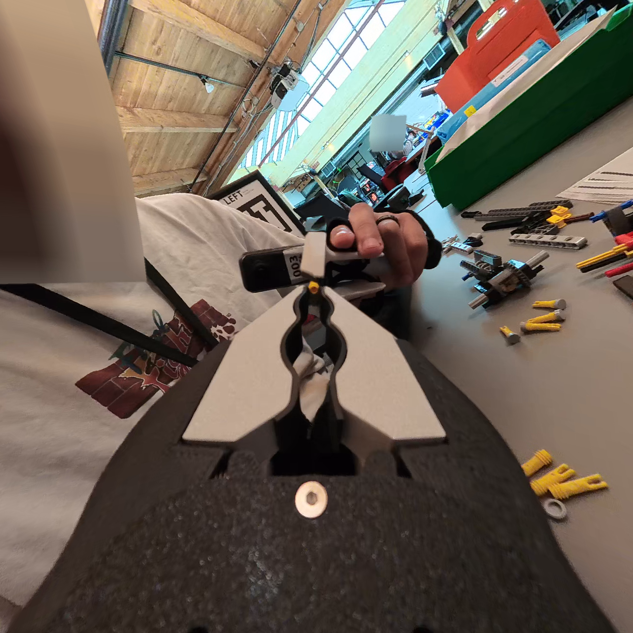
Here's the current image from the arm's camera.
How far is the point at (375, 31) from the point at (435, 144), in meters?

4.44 m

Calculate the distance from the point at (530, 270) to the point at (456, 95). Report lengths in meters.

1.50 m

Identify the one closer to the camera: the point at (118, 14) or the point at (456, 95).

the point at (456, 95)

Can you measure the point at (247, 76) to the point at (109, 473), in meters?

6.02 m

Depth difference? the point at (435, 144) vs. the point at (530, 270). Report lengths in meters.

2.21 m

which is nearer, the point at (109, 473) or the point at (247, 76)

the point at (109, 473)

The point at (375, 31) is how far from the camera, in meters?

4.91 m

